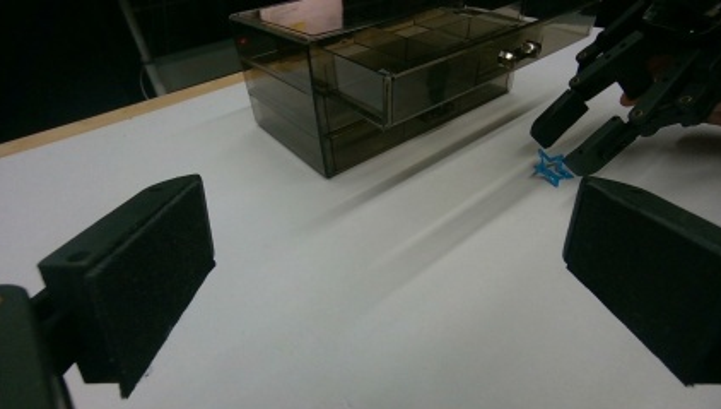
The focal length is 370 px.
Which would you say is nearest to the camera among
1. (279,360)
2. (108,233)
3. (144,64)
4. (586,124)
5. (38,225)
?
(108,233)

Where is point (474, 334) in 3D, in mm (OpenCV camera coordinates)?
(57, 65, 184)

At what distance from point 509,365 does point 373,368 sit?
0.063 meters

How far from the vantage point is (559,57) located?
46.5 cm

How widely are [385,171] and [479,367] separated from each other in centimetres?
16.6

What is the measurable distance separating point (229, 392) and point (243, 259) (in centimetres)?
8.5

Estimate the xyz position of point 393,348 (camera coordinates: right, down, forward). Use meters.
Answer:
(0.016, 0.070, 0.181)

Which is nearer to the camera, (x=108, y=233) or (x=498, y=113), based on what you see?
(x=108, y=233)

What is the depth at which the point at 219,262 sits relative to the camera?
235 millimetres

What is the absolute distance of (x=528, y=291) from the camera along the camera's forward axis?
0.659 feet

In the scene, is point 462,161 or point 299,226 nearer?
point 299,226

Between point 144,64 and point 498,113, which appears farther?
point 144,64

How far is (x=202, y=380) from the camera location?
0.574 feet

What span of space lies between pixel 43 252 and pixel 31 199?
3.22 inches

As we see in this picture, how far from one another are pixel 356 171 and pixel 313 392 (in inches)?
6.88

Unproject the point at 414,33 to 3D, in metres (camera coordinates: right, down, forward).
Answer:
(0.043, -0.137, 0.297)

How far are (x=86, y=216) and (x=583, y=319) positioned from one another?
0.339 m

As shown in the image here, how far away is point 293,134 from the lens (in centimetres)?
31.0

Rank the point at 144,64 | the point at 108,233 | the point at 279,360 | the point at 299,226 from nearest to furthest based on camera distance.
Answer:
the point at 108,233 → the point at 279,360 → the point at 299,226 → the point at 144,64

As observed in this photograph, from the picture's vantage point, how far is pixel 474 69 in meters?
0.233

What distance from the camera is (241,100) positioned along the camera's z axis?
430 mm

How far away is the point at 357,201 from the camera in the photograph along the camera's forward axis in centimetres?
27.2

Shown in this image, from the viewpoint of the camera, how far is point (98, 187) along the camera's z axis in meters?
0.311
